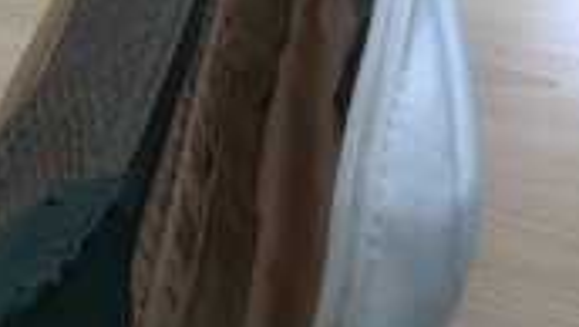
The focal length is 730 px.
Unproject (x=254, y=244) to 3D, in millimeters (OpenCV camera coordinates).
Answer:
(-9, 22, 199)

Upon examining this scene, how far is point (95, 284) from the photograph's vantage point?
86 millimetres

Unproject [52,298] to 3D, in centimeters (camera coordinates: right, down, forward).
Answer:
(-2.4, 1.4, 7.4)

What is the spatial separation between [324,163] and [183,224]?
6.3 centimetres

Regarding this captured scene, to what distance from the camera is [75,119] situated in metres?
0.174

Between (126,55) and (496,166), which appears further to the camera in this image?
(496,166)

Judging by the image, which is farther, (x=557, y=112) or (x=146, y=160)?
(x=557, y=112)

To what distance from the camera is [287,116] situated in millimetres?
235

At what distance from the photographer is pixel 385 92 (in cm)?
10.1

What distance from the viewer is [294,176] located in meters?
0.220

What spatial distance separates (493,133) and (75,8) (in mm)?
136

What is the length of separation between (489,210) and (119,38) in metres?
0.118

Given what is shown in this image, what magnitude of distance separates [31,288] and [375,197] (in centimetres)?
4.5

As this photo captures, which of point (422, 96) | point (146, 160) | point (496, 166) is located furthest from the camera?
point (496, 166)

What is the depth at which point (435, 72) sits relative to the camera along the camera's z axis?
10.4cm

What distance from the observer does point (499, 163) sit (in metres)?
0.231

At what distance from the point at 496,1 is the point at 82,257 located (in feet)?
0.798

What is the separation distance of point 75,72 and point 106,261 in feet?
0.363

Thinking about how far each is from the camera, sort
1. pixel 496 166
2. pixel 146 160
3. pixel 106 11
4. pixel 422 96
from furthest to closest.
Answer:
pixel 496 166 → pixel 106 11 → pixel 146 160 → pixel 422 96

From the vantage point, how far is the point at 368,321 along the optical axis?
10.0cm

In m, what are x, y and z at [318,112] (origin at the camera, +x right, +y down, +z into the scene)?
(0.010, -0.016, 0.238)

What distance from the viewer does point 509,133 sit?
0.239 meters

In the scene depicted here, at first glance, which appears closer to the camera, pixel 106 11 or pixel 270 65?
pixel 106 11
